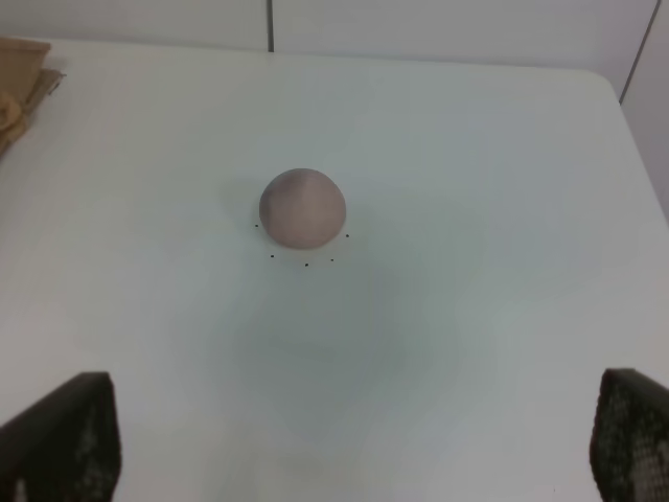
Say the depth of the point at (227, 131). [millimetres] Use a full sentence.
In camera coordinates, the point at (227, 131) has a depth of 606 mm.
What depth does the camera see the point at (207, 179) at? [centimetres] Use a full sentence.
In this image, the depth of the point at (207, 179) is roughly 56.2 cm.
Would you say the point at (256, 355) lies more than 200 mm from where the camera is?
yes
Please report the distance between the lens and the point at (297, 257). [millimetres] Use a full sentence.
The point at (297, 257) is at a depth of 504 mm.
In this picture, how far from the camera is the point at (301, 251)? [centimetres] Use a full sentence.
Measured from the camera, the point at (301, 251) is 50.8 cm away.
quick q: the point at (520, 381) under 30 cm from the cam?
no
